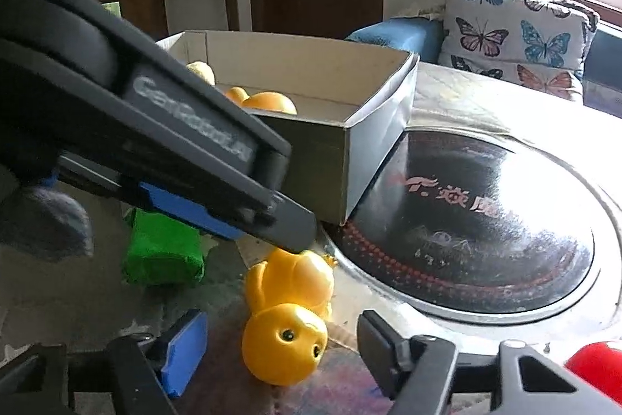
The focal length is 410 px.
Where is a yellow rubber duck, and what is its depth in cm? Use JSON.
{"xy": [301, 279], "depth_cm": 17.5}
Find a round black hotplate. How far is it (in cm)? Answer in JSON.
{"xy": [478, 229], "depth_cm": 26.0}
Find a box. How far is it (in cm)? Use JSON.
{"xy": [350, 93], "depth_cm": 39.8}
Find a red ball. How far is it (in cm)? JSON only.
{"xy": [615, 368], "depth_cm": 12.7}
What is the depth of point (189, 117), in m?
0.088
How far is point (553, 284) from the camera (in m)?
0.213
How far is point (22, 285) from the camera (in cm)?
22.4
